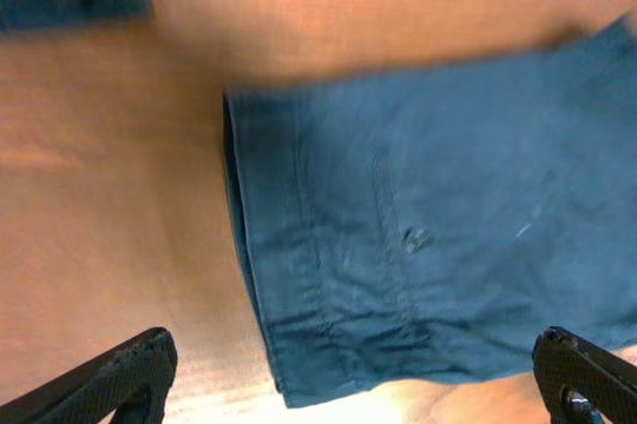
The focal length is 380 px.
Tell me the along-axis distance from the gripper's tips to the navy garment seen at (480, 200). No need to be exact.
20 cm
How far does the navy garment seen at (480, 200) sit to either side of the jaws? No need to be exact.
right by 10 cm
